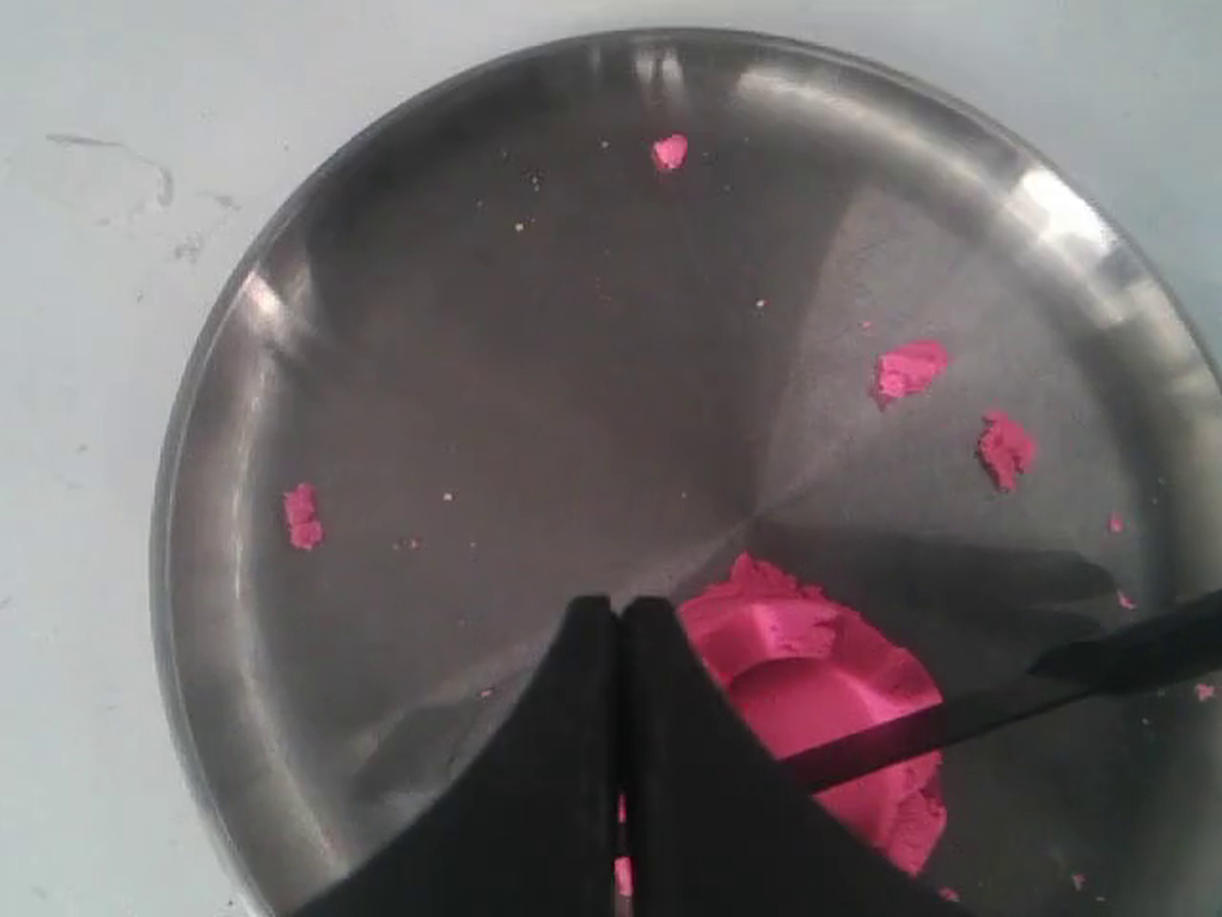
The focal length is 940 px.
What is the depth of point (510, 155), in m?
0.249
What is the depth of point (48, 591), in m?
0.208
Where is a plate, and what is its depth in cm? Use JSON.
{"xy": [554, 367], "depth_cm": 23.4}
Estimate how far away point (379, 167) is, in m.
0.237
